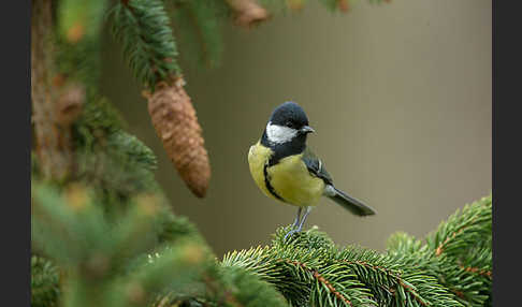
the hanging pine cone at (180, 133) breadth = 3.4 cm
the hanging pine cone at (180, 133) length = 10.0 cm
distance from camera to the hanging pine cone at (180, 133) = 65.0 cm
